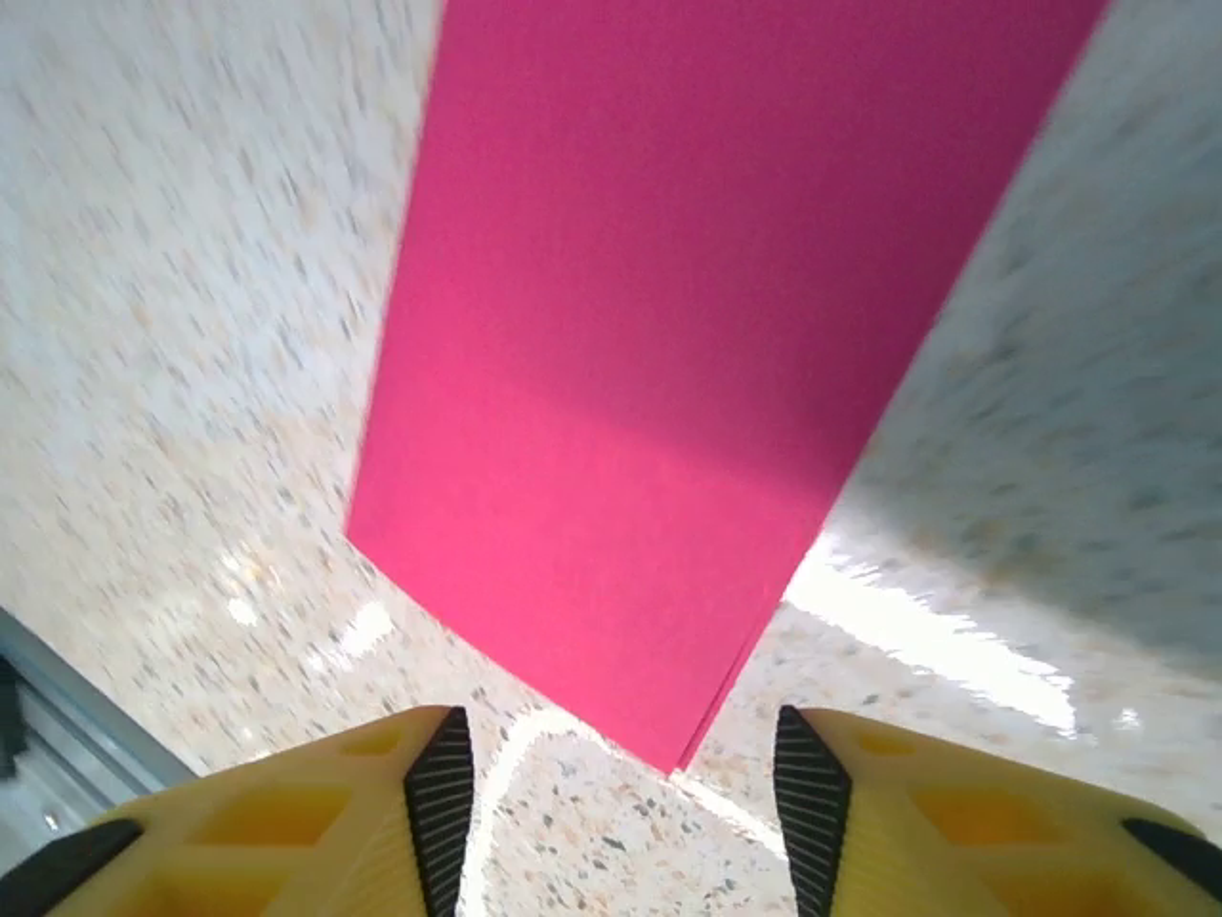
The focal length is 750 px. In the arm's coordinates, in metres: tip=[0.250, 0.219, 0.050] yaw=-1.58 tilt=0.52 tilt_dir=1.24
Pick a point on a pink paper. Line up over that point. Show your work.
Pink paper: pixel (697, 218)
Spot straight below the gripper: (748, 593)
Offset right in the image ≈ -0.011 m
Offset up in the image ≈ 0.063 m
Image right, in the arm's axes = (cos(yaw), sin(yaw)) = (cos(-1.58), sin(-1.58)) = (-0.009, -1.000)
Image up, in the arm's axes = (-sin(yaw), cos(yaw)) = (1.000, -0.009)
Move = offset right * image right + offset up * image up = -0.011 * (-0.009, -1.000) + 0.063 * (1.000, -0.009) = (0.063, 0.010) m
New position = tip + move = (0.250, 0.219) + (0.063, 0.010) = (0.313, 0.229) m
Length of the move = sqrt(0.063^2 + 0.010^2) = 0.064 m
Lined up already (within 0.02 m)? 0.064 >= 0.02, so no
